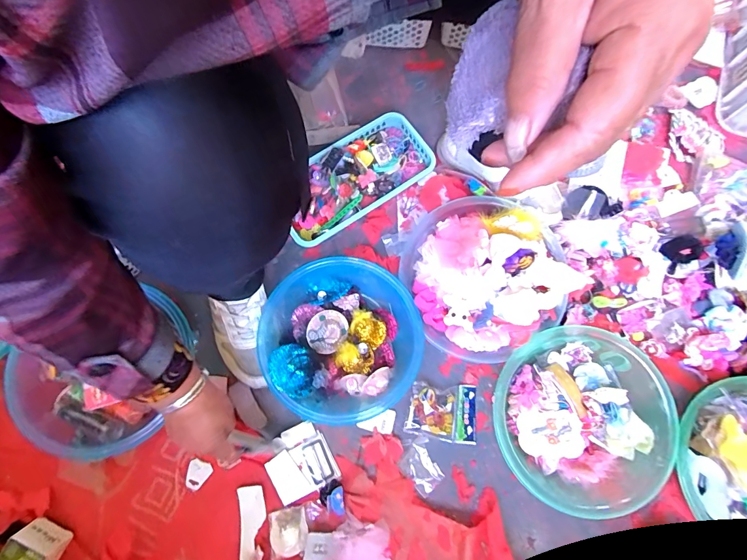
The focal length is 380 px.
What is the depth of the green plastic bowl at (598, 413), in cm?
53.7
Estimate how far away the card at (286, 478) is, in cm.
54.0
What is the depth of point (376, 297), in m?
0.52
